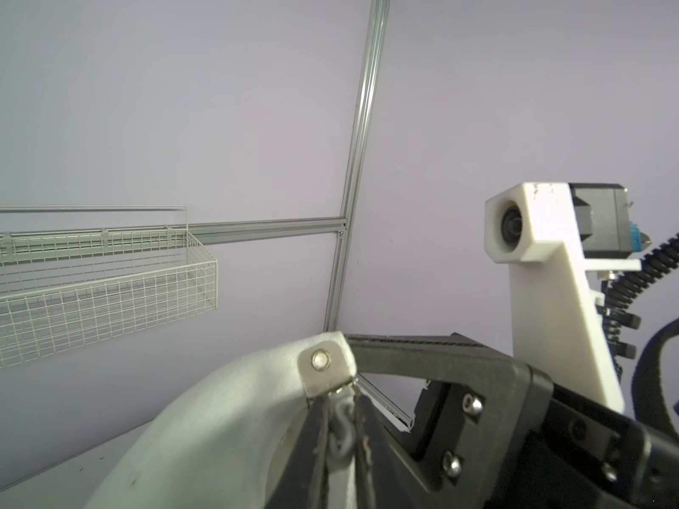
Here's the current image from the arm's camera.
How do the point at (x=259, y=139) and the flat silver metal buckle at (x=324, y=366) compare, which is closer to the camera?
the flat silver metal buckle at (x=324, y=366)
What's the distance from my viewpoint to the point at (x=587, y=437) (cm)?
9.1cm
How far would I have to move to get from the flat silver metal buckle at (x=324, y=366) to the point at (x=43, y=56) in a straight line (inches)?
20.7in
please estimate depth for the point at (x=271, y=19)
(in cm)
53.6cm
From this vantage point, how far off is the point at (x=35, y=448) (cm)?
51.2cm
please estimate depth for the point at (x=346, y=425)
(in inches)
3.6in
